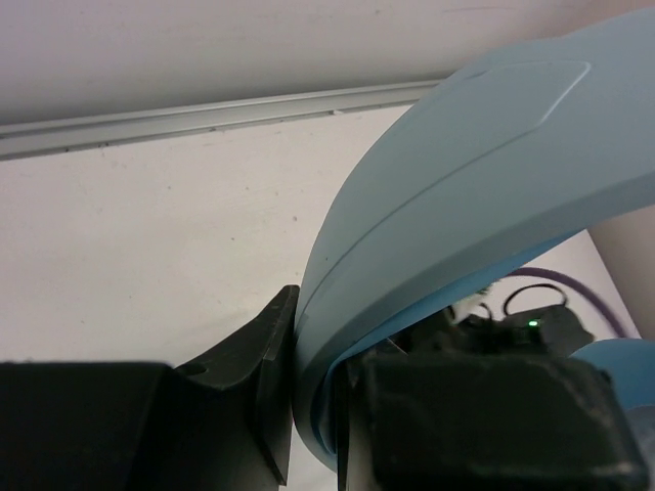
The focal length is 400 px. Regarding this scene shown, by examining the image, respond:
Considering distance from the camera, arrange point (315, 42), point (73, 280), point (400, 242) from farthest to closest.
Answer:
point (315, 42), point (73, 280), point (400, 242)

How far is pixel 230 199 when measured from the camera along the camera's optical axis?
0.569 metres

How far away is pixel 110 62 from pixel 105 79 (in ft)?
0.094

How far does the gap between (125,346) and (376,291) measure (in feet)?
1.562

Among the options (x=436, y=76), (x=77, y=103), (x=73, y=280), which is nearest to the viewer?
(x=73, y=280)

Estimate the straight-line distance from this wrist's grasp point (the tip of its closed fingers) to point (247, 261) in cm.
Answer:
41.7

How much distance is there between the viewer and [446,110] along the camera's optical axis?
0.279ft

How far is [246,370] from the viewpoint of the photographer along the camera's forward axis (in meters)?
0.071

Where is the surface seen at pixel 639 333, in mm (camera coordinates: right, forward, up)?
(649, 830, -174)

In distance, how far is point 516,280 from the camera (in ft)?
2.381

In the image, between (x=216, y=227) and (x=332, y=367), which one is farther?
(x=216, y=227)

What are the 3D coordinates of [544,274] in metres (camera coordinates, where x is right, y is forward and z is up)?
(0.411, 0.760, -0.045)

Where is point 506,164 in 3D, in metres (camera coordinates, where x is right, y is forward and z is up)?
(0.029, 0.066, 0.014)

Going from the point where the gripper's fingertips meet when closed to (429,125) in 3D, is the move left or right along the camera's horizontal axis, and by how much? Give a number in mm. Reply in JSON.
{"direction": "right", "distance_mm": 27}

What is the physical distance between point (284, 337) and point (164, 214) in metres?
0.483

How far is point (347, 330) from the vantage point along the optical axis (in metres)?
0.081

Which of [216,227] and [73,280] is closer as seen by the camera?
[73,280]

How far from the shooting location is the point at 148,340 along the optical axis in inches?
18.83

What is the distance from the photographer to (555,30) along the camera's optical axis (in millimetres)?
846

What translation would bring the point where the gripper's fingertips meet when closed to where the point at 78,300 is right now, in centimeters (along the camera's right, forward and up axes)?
(-28.9, 31.3, -4.1)

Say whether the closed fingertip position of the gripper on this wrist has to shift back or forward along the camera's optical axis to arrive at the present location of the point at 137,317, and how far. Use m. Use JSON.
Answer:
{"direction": "forward", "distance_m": 0.331}

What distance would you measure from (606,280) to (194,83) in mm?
868

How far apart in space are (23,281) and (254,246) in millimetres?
271

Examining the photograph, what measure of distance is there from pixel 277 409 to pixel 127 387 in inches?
2.43

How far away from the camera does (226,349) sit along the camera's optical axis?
0.087 meters

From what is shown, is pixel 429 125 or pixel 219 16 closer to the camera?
pixel 429 125

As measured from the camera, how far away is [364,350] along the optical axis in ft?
0.280
